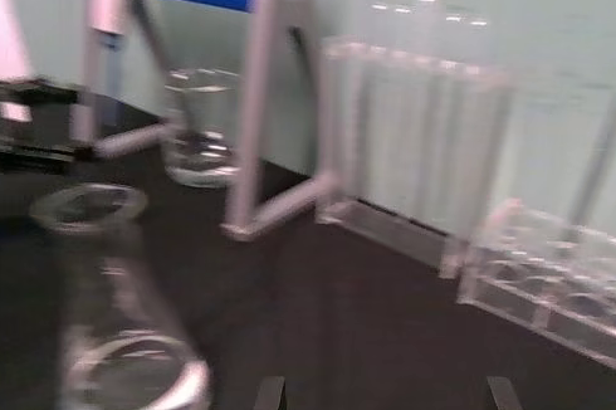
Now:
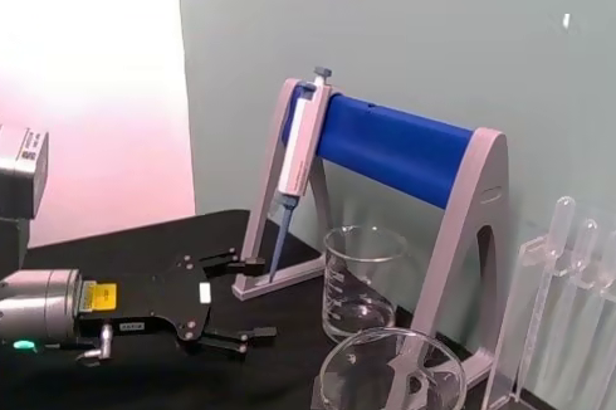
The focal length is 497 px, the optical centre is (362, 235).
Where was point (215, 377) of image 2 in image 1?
hidden
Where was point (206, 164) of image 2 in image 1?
[38, 51]
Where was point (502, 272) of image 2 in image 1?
[323, 82]
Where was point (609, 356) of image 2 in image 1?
[420, 144]
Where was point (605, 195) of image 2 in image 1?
out of view
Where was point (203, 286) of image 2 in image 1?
[11, 102]
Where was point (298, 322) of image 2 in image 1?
[145, 171]
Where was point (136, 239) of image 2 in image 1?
out of view
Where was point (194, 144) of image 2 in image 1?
[18, 30]
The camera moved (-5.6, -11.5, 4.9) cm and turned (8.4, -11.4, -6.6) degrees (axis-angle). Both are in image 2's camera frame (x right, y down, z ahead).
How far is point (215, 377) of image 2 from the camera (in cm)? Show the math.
In image 1: hidden, so can't triangulate
Depth by eye ≈ 49.6 cm
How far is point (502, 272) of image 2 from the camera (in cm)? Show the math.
In image 1: (323, 82)
Lens distortion: small
With the camera's turn undone = (323, 82) rotated by (-8.4, 11.4, 6.6) degrees = (435, 160)
Shift in y = 160 − 272 = -112 px
Pixels from centre = 160 − 235 = -75 px
Depth = (focal length × move down − pixels from centre × move ahead) ÷ shift = (497 × (-11.5) − (-75) × 4.9) ÷ (-112) = (-5715.5 − (-367.5)) ÷ (-112) = -5348 ÷ (-112) = 47.8 cm
